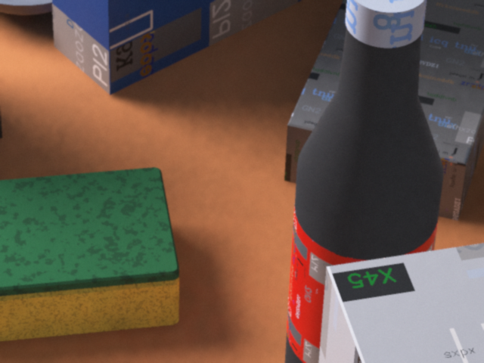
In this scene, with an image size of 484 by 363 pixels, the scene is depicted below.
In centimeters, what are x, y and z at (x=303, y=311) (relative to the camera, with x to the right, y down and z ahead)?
(2.6, 5.6, 85.1)

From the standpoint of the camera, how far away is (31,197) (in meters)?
0.947

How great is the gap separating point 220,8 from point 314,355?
277 mm

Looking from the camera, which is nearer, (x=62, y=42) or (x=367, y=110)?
(x=367, y=110)

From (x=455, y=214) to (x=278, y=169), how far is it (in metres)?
0.094

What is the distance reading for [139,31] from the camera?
1.044 metres

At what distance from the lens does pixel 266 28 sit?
1.103m

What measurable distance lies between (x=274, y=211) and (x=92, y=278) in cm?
12.6

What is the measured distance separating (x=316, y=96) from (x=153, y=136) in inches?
3.60

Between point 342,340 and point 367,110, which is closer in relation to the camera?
point 342,340

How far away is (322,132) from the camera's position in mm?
799

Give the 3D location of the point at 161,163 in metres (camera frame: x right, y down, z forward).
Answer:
(-0.041, -0.009, 1.020)

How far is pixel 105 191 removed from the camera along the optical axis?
0.951 metres

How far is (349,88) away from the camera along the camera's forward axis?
77.7 cm

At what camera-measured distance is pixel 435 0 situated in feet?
3.484

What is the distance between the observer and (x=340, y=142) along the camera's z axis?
0.789 metres

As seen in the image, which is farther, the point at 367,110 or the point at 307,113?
the point at 307,113
